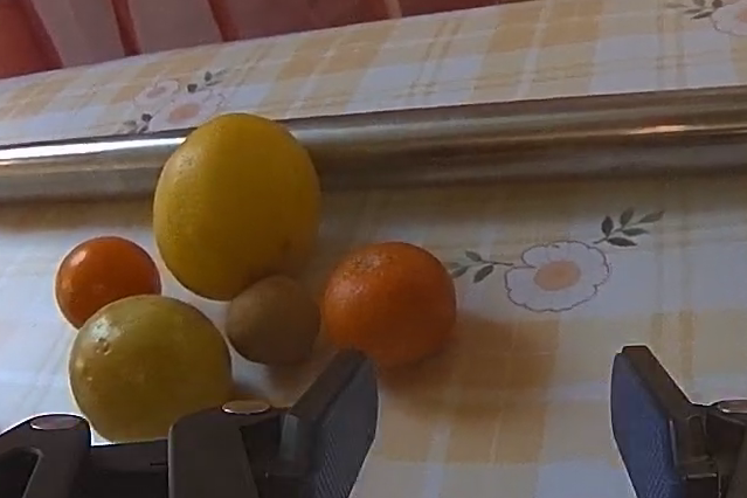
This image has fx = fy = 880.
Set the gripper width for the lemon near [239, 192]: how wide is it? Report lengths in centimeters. 5.5 cm
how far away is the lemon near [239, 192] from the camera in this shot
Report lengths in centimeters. 25.6 cm
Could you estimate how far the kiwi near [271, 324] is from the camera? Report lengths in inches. 9.7 in
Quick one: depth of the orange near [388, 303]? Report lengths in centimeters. 23.0 cm
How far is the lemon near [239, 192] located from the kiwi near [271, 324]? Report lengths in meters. 0.041 m
